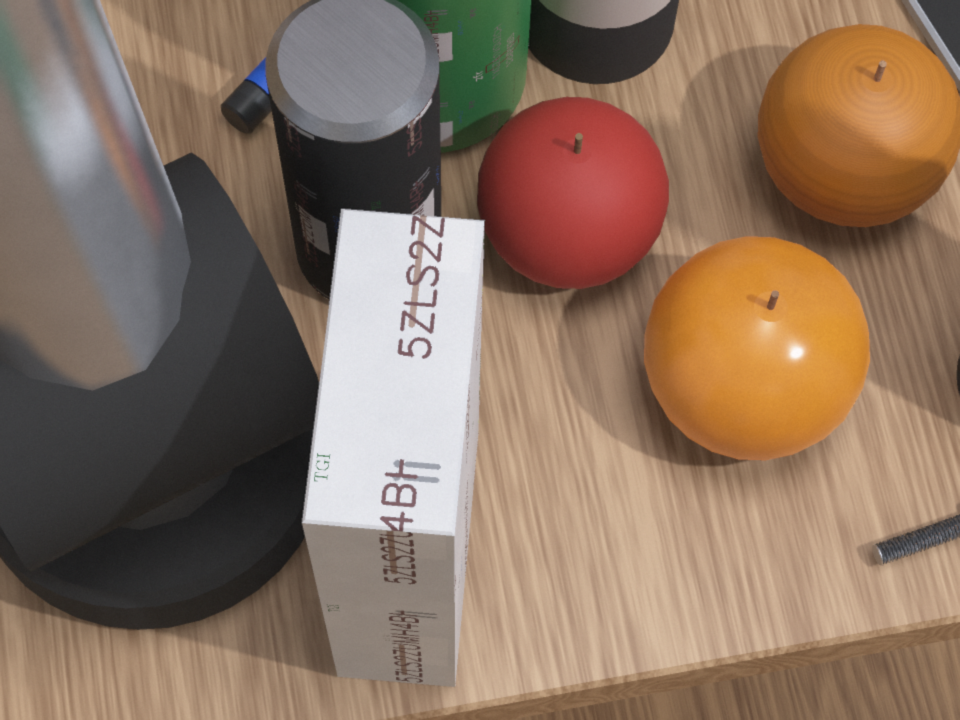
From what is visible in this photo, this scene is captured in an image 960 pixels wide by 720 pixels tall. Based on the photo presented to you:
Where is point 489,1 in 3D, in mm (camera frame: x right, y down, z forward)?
(3, -117, 667)

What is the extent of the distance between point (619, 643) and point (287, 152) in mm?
199

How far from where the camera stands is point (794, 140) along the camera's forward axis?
0.704 m

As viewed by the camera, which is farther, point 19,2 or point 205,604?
point 205,604

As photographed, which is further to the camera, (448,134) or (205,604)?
(448,134)

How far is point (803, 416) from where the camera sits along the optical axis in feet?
2.175

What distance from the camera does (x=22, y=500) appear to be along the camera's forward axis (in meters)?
0.581

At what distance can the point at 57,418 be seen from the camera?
576 millimetres

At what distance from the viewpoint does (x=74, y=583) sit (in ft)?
2.157

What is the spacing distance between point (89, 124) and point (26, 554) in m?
0.144

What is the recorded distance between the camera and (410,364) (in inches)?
21.33

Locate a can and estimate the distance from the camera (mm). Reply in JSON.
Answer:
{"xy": [353, 120], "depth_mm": 610}

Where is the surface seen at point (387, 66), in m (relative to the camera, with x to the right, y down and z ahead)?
(-0.028, -0.089, 0.617)

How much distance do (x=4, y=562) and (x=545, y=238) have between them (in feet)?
0.696

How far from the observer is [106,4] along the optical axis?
780mm

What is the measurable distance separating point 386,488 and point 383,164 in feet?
0.450

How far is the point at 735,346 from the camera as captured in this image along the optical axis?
0.657 m
